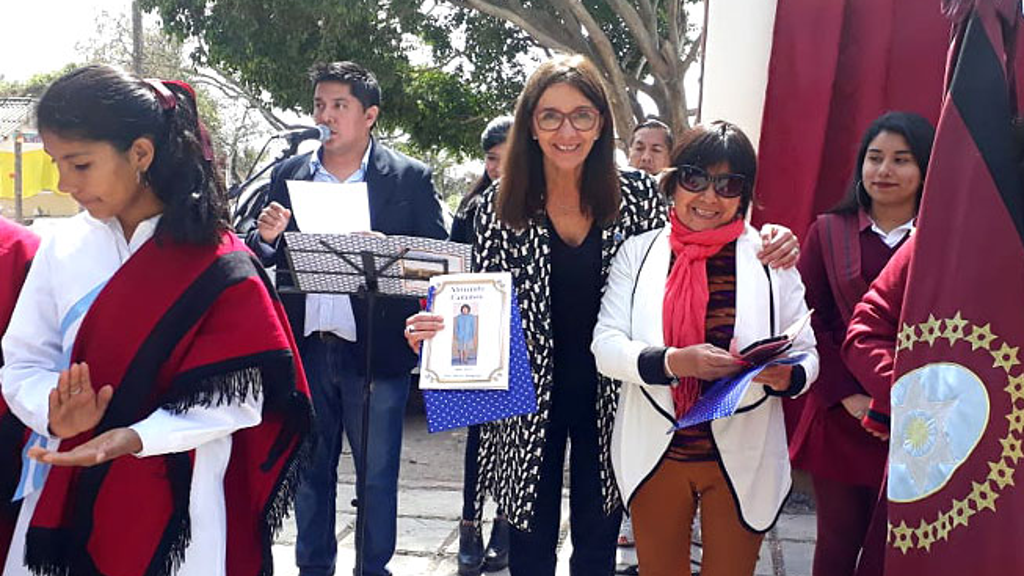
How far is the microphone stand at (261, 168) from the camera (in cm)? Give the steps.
Endpoints: (227, 193), (314, 132)
Actual size ≈ 41.8 cm
Size in pixels = √((314 - 227)² + (193 - 132)²) = 106 px
Focal length ≈ 900 px
Depth = focal length × actual size / size in pixels = 900 × 41.8 / 106 = 354.9 cm
